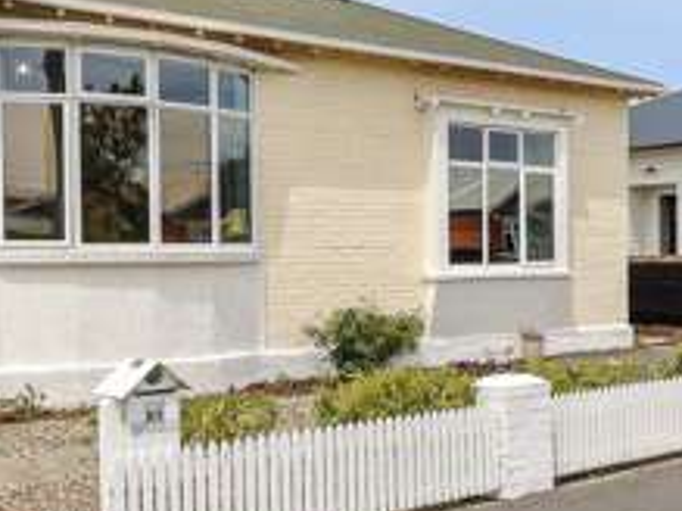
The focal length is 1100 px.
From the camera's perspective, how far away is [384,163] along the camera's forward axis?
14631 mm

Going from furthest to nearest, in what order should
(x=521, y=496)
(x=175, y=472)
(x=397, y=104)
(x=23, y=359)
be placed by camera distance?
(x=397, y=104)
(x=23, y=359)
(x=521, y=496)
(x=175, y=472)

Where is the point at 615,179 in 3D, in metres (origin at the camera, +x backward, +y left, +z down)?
(-17.18, -4.37, -1.21)

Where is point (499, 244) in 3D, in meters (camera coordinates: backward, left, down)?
(-15.67, -2.27, -0.16)

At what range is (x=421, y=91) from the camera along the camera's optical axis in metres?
14.9

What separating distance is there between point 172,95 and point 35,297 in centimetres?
256

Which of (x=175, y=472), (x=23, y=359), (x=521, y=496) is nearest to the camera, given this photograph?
(x=175, y=472)

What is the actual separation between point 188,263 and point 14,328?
1879 mm

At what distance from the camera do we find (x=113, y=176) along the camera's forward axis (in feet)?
40.2

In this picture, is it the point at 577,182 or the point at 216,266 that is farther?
the point at 577,182

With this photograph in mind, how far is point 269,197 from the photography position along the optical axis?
13612 millimetres

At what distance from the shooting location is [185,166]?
12.8 m

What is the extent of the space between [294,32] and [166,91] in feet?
5.65

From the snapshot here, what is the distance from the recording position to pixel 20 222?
39.3 feet

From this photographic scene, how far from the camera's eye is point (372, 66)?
14.4 metres

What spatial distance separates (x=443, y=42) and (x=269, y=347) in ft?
17.5

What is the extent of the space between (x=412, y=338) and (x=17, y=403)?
4809 mm

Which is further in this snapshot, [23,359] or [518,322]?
[518,322]

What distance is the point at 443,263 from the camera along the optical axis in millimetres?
14980

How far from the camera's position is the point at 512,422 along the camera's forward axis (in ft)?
28.1

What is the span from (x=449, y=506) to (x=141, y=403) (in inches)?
102

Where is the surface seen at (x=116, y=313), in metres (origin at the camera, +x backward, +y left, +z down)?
(-12.40, 2.30, 0.57)

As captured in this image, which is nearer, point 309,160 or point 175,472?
point 175,472
